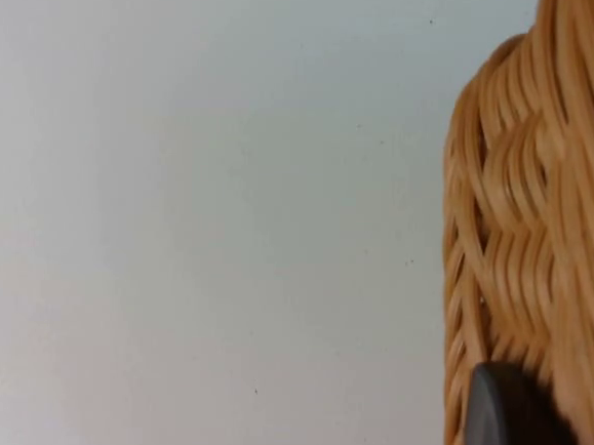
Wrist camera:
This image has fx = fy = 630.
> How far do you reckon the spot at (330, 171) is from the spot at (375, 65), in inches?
2.1 in
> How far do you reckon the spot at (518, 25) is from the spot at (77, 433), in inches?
10.2 in
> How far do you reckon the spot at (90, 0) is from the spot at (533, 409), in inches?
9.8 in
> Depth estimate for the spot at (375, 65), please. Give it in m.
0.282 m
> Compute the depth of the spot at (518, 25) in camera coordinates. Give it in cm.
29.3 cm
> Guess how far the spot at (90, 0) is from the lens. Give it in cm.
27.3 cm
